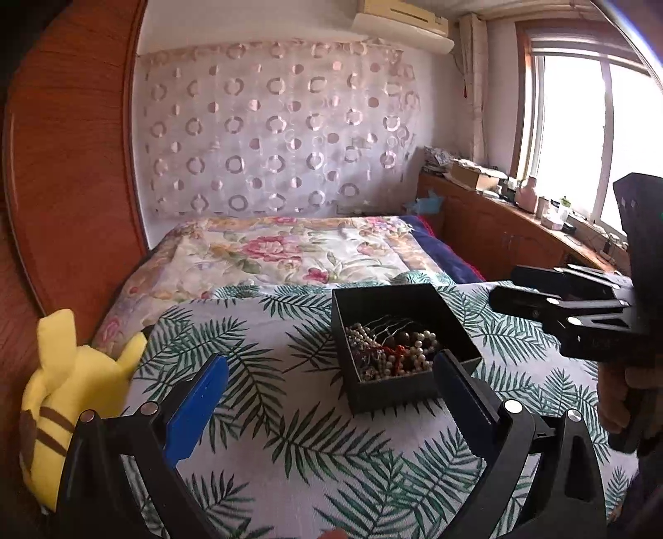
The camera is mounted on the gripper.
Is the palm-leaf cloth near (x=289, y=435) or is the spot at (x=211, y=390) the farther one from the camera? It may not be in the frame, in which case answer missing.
the palm-leaf cloth near (x=289, y=435)
